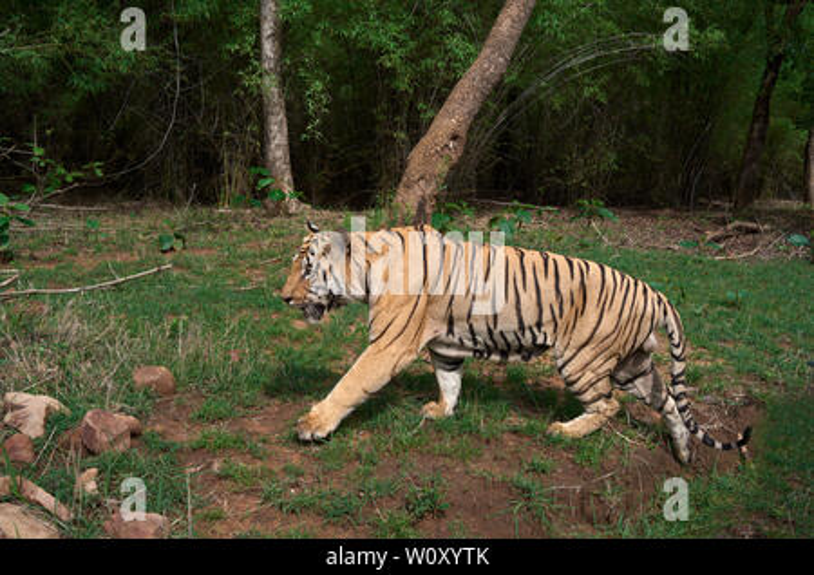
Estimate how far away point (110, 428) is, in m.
3.65
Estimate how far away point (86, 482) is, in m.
3.31
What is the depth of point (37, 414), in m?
3.83
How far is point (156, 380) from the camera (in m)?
4.38
